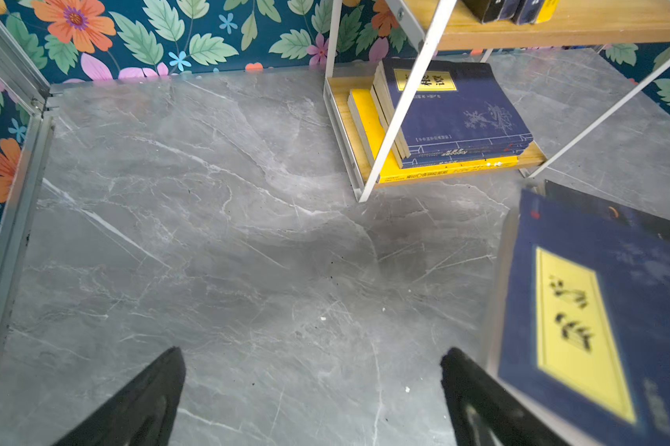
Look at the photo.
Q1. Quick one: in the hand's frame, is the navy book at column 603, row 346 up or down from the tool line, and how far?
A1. 2.2 cm down

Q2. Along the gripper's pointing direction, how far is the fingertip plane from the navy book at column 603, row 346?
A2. 2.2 cm

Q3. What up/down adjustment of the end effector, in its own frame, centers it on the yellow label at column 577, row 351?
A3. 2.2 cm down

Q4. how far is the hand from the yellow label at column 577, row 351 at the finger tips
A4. 12.6 cm

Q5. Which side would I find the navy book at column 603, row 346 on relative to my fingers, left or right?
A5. right

